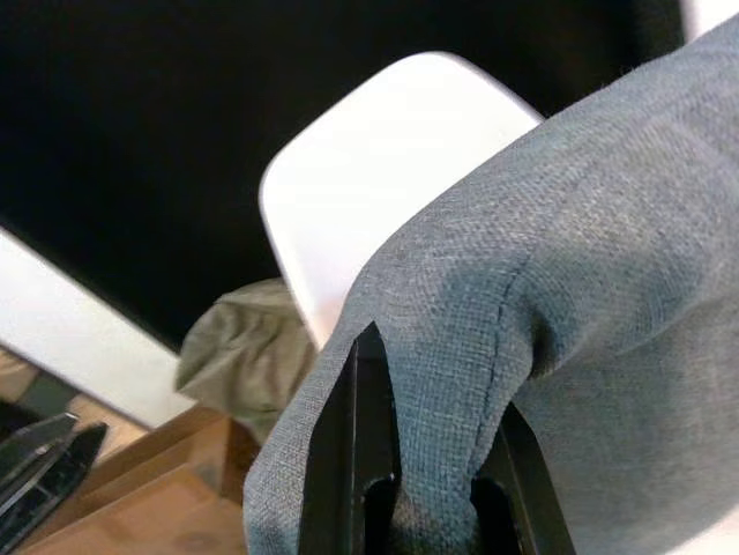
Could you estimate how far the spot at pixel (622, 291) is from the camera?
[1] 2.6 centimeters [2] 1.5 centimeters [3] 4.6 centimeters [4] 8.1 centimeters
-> 4
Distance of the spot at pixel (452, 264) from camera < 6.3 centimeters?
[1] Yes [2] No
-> 2
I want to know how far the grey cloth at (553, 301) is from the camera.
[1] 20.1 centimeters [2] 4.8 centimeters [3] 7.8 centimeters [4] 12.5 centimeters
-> 3
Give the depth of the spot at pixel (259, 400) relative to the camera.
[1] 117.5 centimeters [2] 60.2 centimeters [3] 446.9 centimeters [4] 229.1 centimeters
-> 2
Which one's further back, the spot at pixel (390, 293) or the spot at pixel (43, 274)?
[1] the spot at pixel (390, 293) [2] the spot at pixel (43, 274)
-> 2
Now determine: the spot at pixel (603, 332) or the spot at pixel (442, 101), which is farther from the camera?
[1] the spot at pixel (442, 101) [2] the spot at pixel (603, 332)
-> 1
